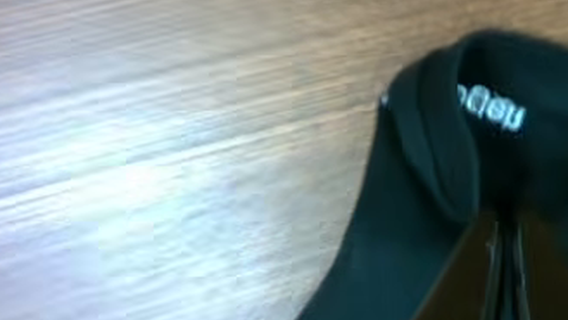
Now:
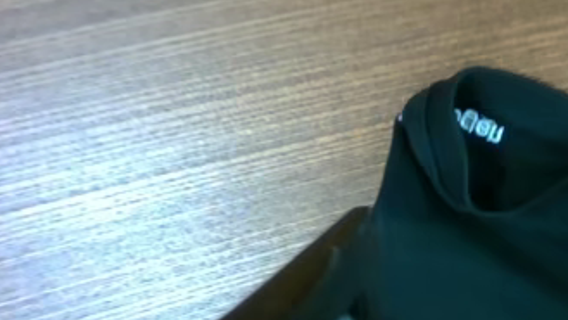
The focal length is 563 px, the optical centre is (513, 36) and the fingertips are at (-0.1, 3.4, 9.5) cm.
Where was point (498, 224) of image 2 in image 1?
[522, 241]
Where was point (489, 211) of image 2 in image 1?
[508, 225]
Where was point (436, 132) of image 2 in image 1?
[433, 118]
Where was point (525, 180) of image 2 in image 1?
[556, 181]
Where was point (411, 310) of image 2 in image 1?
out of view
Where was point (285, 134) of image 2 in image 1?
[228, 123]
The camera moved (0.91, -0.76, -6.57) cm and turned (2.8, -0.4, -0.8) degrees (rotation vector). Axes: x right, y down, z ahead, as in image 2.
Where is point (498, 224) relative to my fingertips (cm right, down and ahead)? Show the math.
Same point in image 1: (522, 241)
Lens distortion: small
With the camera's turn undone = (522, 241) rotated by (-2.8, 0.4, 0.8) degrees = (523, 273)
Shift in y = 273 - 224 = 49 px
Pixels from centre = 273 - 36 = 237 px
Depth = (focal length × move down - pixels from centre × move ahead) / shift = (563 × (-0.76) - 237 × (-6.57)) / 49 = (-427.88 - (-1557.09)) / 49 = 1129.21 / 49 = 23.0 cm
Right of the camera = (x - centre x) × depth / focal length = (498 - 513) × 23.0 / 563 = -0.6 cm
Down from the camera = (y - centre y) × depth / focal length = (224 - 36) × 23.0 / 563 = 7.7 cm
Offset = (right, down, depth) - fingertips = (-0.6, 7.7, 23.0) - (-0.1, 3.4, 9.5) = (-0.5, 4.3, 13.5) cm
Is that point where the fingertips would close? no
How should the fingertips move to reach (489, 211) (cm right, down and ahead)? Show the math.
Same point in image 1: (508, 225)
Lens distortion: small
With the camera's turn undone = (508, 225) rotated by (-2.8, 0.4, 0.8) degrees = (509, 256)
Shift in y = 256 - 211 = 45 px
Pixels from centre = 256 - 36 = 220 px
Depth = (focal length × move down - pixels from centre × move ahead) / shift = (563 × (-0.76) - 220 × (-6.57)) / 45 = (-427.88 - (-1445.4)) / 45 = 1017.52 / 45 = 22.6 cm
Right of the camera = (x - centre x) × depth / focal length = (489 - 513) × 22.6 / 563 = -1.0 cm
Down from the camera = (y - centre y) × depth / focal length = (211 - 36) × 22.6 / 563 = 7.0 cm
Offset = (right, down, depth) - fingertips = (-1.0, 7.0, 22.6) - (-0.1, 3.4, 9.5) = (-0.9, 3.6, 13.1) cm
Is that point where the fingertips would close? no
